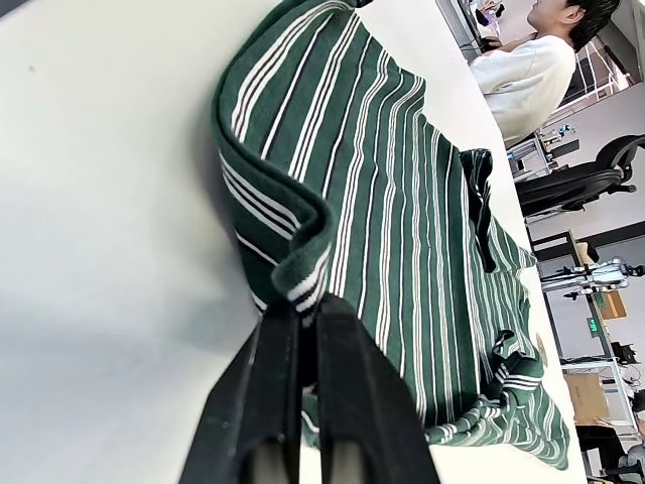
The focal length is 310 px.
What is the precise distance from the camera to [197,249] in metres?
0.115

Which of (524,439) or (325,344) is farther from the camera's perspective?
(524,439)

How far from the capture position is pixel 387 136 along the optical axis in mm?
252

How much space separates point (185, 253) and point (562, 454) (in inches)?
19.44

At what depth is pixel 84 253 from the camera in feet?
0.308

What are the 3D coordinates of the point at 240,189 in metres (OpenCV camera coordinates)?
(-0.029, -0.029, 0.115)

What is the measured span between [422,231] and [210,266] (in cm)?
19.4

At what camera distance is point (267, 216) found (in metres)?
0.111

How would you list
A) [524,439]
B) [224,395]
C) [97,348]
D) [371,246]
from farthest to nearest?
[524,439]
[371,246]
[97,348]
[224,395]

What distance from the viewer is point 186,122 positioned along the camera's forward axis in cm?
12.6

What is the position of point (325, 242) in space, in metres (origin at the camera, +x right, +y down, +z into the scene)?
(0.002, -0.007, 0.084)

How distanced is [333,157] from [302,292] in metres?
0.130

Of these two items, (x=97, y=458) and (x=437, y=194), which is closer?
(x=97, y=458)

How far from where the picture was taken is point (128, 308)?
9.9cm

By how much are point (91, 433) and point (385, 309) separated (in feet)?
0.474

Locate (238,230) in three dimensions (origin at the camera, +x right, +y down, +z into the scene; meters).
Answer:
(-0.031, -0.014, 0.119)

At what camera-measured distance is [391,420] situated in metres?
0.056

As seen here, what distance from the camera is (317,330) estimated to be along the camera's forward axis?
0.072m

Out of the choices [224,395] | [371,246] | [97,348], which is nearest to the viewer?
[224,395]

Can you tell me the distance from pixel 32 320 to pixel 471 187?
0.402 meters

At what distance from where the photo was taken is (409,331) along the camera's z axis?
0.197m

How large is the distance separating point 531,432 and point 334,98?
1.142 feet

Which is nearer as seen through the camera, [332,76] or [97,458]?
[97,458]
